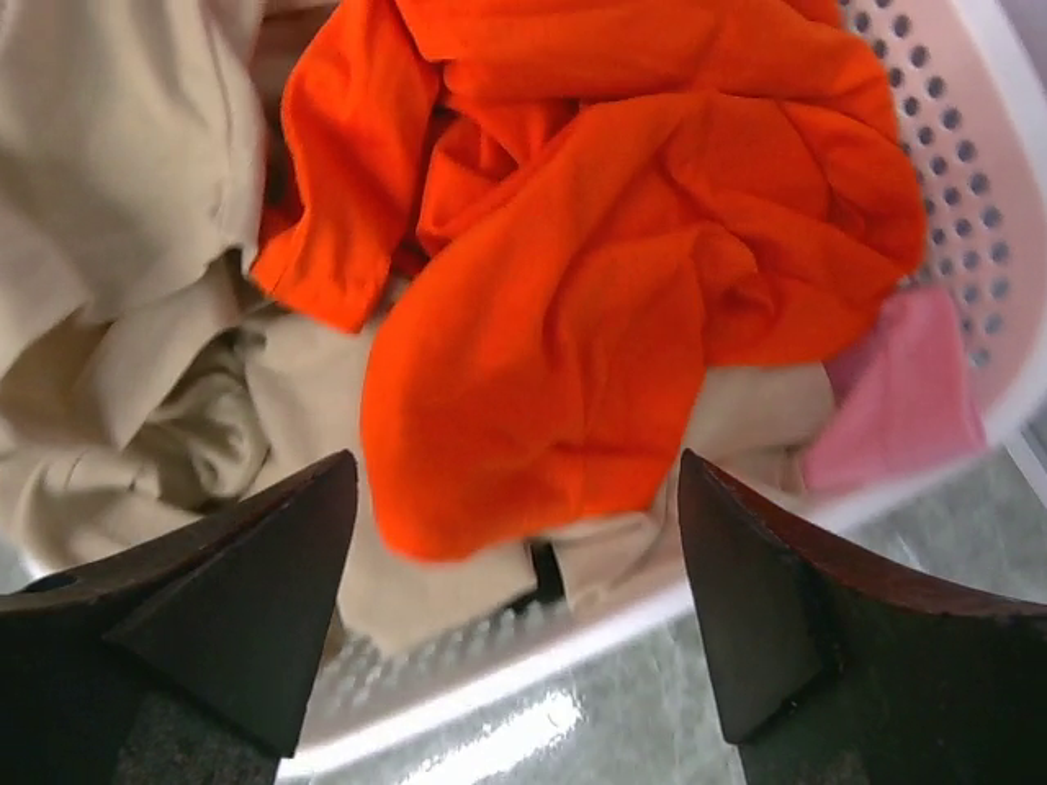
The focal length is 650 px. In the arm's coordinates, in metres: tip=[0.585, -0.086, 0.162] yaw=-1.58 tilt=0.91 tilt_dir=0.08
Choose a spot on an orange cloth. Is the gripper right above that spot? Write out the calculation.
Orange cloth: pixel (648, 192)
Where the gripper would land: (536, 455)
Offset right in the image ~ 0.034 m
Offset up in the image ~ 0.082 m
Image right, in the arm's axes = (cos(yaw), sin(yaw)) = (cos(-1.58), sin(-1.58)) = (-0.009, -1.000)
Image up, in the arm's axes = (-sin(yaw), cos(yaw)) = (1.000, -0.009)
Move = offset right * image right + offset up * image up = 0.034 * (-0.009, -1.000) + 0.082 * (1.000, -0.009) = (0.082, -0.035) m
New position = tip + move = (0.585, -0.086) + (0.082, -0.035) = (0.667, -0.121) m
Distance to move = sqrt(0.082**2 + (-0.035)**2) = 0.089 m
Lined up (within 0.02 m)? 0.089 >= 0.02, so no
